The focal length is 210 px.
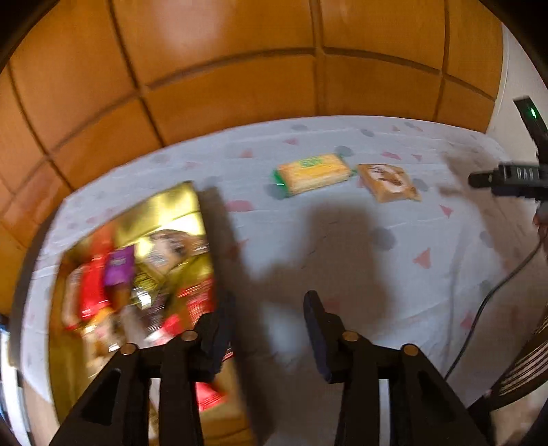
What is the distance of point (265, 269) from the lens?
0.689 ft

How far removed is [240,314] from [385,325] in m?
0.136

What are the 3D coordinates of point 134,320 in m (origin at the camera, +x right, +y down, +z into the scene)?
(-0.140, 0.084, 0.175)

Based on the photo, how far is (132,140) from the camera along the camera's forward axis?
0.392 metres

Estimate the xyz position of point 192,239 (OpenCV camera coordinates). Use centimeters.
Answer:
(-8.1, 0.0, 21.3)

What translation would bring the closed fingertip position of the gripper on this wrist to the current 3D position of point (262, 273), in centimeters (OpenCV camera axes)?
(-0.7, -0.1, 7.8)

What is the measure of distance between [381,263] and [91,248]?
389 mm

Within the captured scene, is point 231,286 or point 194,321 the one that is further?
point 231,286

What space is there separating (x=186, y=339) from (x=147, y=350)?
0.065ft

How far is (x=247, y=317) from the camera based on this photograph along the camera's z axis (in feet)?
0.604

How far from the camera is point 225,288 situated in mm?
203

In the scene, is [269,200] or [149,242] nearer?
[149,242]

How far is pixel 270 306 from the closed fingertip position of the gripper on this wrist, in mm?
63

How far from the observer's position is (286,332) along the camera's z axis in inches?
6.77

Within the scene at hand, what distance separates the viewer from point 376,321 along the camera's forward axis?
164mm

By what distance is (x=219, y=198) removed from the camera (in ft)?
0.908

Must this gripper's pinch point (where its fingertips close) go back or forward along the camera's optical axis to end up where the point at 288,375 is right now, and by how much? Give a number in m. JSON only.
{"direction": "forward", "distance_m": 0.019}

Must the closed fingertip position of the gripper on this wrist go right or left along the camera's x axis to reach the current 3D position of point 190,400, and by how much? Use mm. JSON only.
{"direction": "left", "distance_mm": 22}

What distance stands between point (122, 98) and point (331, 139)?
45.5cm

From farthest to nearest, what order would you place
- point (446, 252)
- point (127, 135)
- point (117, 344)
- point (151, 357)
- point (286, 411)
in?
1. point (127, 135)
2. point (446, 252)
3. point (117, 344)
4. point (286, 411)
5. point (151, 357)

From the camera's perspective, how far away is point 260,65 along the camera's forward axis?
31.4 centimetres

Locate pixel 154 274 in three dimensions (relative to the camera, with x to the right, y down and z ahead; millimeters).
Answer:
(-116, 35, 189)

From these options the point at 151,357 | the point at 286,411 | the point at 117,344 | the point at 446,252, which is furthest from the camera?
the point at 446,252

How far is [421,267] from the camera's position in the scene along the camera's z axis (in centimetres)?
18.6

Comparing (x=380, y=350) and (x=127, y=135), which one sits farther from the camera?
(x=127, y=135)

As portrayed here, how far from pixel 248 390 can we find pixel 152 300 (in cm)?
12.5

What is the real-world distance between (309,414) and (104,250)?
0.335 m
